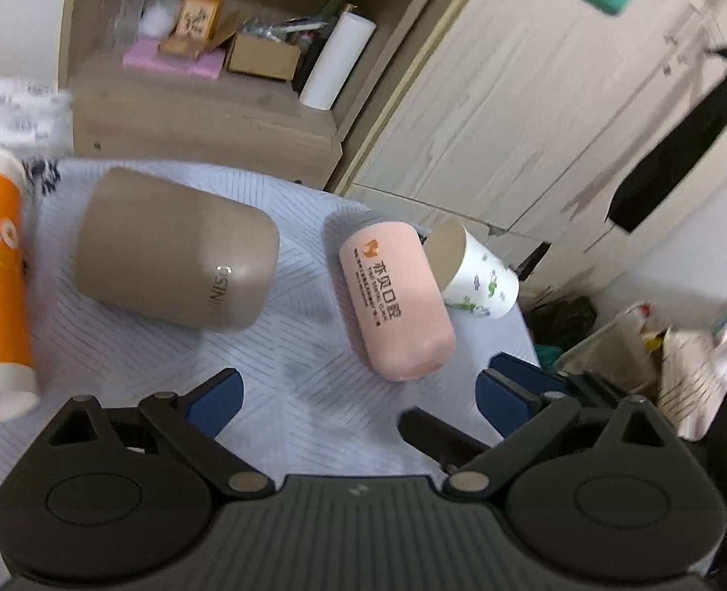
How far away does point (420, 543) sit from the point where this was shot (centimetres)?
Estimated at 4.7 cm.

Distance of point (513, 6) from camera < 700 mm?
yes

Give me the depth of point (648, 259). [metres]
The depth is 1.032 m.

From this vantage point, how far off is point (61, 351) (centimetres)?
15.7 cm.

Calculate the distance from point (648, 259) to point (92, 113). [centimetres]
Around 153.9 cm, point to point.

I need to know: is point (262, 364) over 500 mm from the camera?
no

